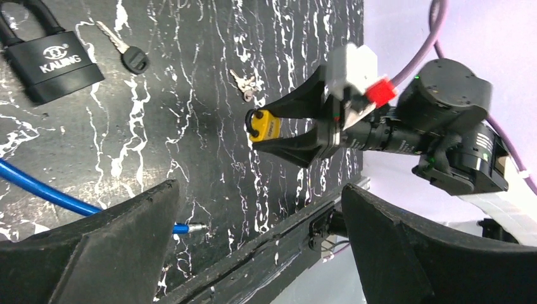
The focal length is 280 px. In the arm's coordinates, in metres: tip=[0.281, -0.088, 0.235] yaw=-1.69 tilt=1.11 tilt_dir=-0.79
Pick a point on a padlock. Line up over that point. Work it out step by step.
Padlock: at (54, 69)
Going straight down, the gripper lands at: (97, 159)
Gap right in the picture ≈ -0.039 m
Gap up in the picture ≈ 0.082 m
Picture right, in the arm's axes = (cos(yaw), sin(yaw)) = (cos(-1.69), sin(-1.69)) = (-0.119, -0.993)
Picture up, in the arm's axes = (-sin(yaw), cos(yaw)) = (0.993, -0.119)
Move = gap right · picture right + gap up · picture up = -0.039 · (-0.119, -0.993) + 0.082 · (0.993, -0.119) = (0.086, 0.029) m
New position = tip + move = (0.281, -0.088) + (0.086, 0.029) = (0.367, -0.059) m
Length of the move = √(0.086² + 0.029²) = 0.091 m
Already lined up (within 0.02 m)? 0.091 ≥ 0.02, so no
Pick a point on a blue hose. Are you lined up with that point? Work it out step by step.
Blue hose: at (26, 183)
Going straight down, the gripper lands at: (97, 159)
Gap right in the picture ≈ -0.060 m
Gap up in the picture ≈ -0.016 m
Picture right, in the arm's axes = (cos(yaw), sin(yaw)) = (cos(-1.69), sin(-1.69)) = (-0.119, -0.993)
Picture up, in the arm's axes = (-sin(yaw), cos(yaw)) = (0.993, -0.119)
Move = gap right · picture right + gap up · picture up = -0.060 · (-0.119, -0.993) + (-0.016) · (0.993, -0.119) = (-0.009, 0.061) m
New position = tip + move = (0.281, -0.088) + (-0.009, 0.061) = (0.272, -0.027) m
Length of the move = √((-0.009)² + 0.061²) = 0.062 m
Lined up (within 0.02 m)? 0.062 ≥ 0.02, so no
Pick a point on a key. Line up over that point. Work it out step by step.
Key: at (135, 59)
Going straight down, the gripper lands at: (97, 159)
Gap right in the picture ≈ 0.041 m
Gap up in the picture ≈ 0.108 m
Picture right, in the arm's axes = (cos(yaw), sin(yaw)) = (cos(-1.69), sin(-1.69)) = (-0.119, -0.993)
Picture up, in the arm's axes = (-sin(yaw), cos(yaw)) = (0.993, -0.119)
Move = gap right · picture right + gap up · picture up = 0.041 · (-0.119, -0.993) + 0.108 · (0.993, -0.119) = (0.102, -0.054) m
New position = tip + move = (0.281, -0.088) + (0.102, -0.054) = (0.383, -0.142) m
Length of the move = √(0.102² + (-0.054)²) = 0.115 m
Already lined up (within 0.02 m)? 0.115 ≥ 0.02, so no
